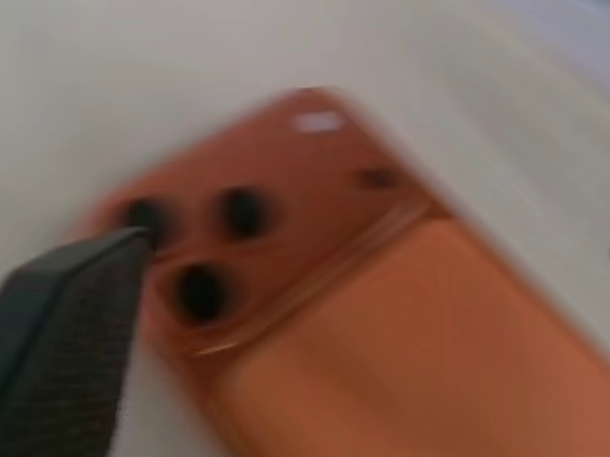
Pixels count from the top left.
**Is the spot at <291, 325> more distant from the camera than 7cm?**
Yes

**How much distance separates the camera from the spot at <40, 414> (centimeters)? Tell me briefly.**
Estimated at 6.5cm.

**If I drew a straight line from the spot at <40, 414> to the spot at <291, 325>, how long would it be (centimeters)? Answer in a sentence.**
They're about 6.7cm apart.

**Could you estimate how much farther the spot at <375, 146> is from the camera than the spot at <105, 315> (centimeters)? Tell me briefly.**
by 7.4cm

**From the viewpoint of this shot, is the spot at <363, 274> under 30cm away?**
Yes

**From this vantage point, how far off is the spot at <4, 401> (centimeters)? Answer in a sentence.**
That's 6.1cm.

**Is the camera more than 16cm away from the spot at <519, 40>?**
Yes

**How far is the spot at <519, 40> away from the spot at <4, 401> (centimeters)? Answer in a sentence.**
My estimate is 18.2cm.

